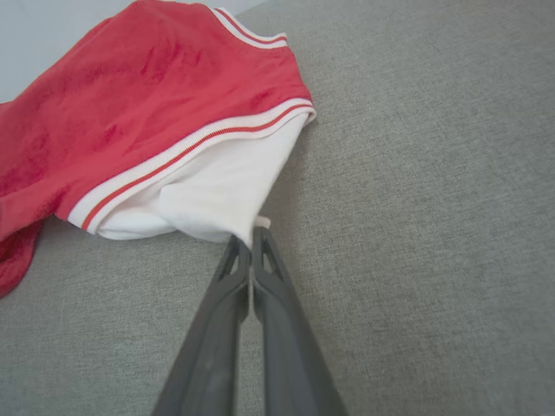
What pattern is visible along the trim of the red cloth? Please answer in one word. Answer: Stripes
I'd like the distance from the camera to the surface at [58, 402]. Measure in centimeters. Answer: 13.3 centimeters.
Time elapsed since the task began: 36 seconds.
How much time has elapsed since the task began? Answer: 36 seconds have elapsed since the task began.
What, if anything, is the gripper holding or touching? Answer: The gripper's tips are at the edge of a piece of white fabric.
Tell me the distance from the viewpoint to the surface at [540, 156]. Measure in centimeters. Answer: 12.7 centimeters.
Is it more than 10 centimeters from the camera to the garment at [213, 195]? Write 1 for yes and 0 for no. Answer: 1
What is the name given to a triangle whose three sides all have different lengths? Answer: A scalene triangle
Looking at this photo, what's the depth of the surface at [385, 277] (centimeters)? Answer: 11.7 centimeters.
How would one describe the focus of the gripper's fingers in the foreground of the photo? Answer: The gripper's fingers appear blurred.
